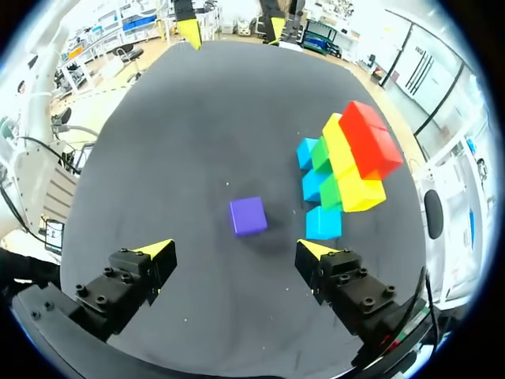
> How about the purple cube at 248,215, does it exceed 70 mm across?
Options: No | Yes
No
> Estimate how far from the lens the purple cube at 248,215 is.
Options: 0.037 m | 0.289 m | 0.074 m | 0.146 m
0.146 m
